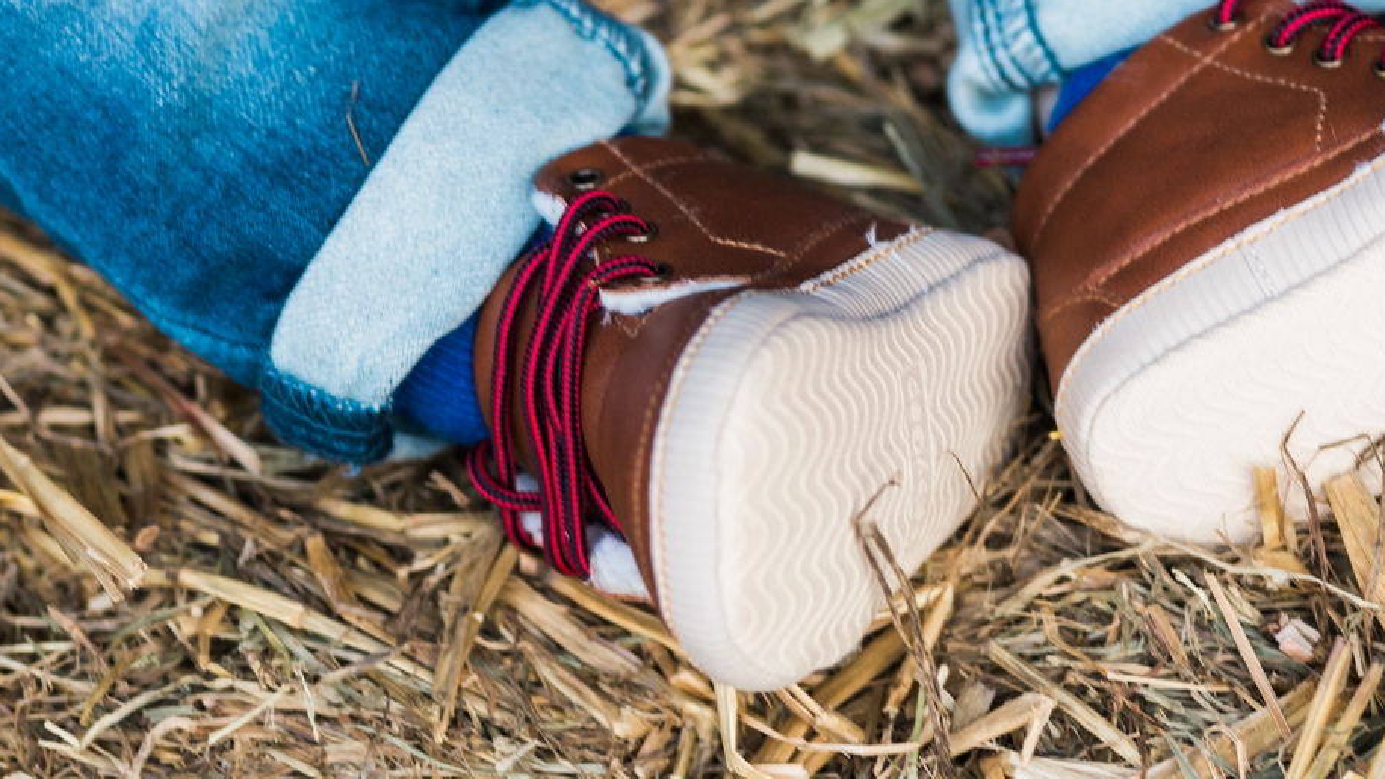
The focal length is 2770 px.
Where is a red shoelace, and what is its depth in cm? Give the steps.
Location: (554, 381)
Edges: (525, 546), (587, 191)
Span in the image = sqrt((587 - 525)^2 + (546 - 191)^2) = 360 px
True span: about 5.8 cm
Distance = focal length * true span / span in the image = 2770 * 5.8 / 360 = 44.6 cm
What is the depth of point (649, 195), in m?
0.45
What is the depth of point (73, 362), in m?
0.51
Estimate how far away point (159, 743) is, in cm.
44.8
